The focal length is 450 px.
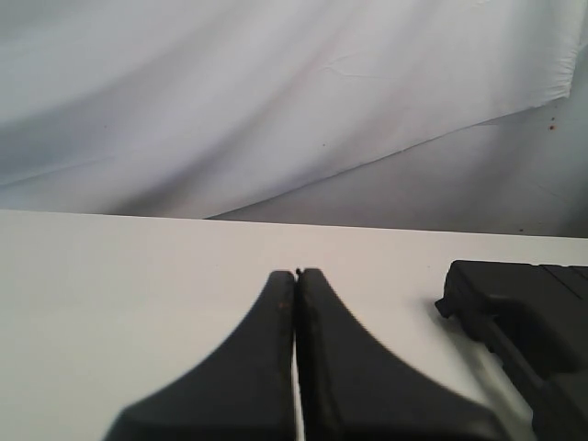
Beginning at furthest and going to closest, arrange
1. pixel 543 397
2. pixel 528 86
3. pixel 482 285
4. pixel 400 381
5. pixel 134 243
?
1. pixel 528 86
2. pixel 134 243
3. pixel 482 285
4. pixel 543 397
5. pixel 400 381

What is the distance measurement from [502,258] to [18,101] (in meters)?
0.803

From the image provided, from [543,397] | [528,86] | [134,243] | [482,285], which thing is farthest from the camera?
[528,86]

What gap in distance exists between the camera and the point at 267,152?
84.9 cm

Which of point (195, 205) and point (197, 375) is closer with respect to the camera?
point (197, 375)

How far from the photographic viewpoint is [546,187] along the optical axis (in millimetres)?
975

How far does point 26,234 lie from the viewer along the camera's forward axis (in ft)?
2.159

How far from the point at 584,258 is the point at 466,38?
416 millimetres

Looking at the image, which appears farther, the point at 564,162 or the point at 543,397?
the point at 564,162

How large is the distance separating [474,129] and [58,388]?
2.657 feet

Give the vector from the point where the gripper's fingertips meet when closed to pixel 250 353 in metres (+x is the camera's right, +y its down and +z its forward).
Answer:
(-0.009, -0.006, -0.044)

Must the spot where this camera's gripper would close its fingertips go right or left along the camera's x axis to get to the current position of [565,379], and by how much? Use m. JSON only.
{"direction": "right", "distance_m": 0.204}

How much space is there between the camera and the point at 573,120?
902mm

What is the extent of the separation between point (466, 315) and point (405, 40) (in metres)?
0.502

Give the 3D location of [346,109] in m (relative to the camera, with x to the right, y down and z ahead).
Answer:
(0.100, -0.167, 0.835)

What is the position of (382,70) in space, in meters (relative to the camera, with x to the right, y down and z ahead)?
(0.161, -0.232, 0.809)

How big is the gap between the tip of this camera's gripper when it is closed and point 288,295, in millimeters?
23

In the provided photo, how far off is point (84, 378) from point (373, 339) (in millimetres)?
405

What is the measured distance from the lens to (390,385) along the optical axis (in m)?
0.064

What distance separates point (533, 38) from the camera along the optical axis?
817mm

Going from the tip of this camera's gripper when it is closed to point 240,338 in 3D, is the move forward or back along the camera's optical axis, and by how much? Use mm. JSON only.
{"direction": "back", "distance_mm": 38}

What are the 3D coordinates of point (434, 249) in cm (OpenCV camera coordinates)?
(22.0, 7.7, 70.4)

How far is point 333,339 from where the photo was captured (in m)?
0.080

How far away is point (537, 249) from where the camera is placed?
2.428ft

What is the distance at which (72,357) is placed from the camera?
1.406ft

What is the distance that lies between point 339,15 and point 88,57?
41.0cm

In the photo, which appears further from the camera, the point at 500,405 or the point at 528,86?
the point at 528,86
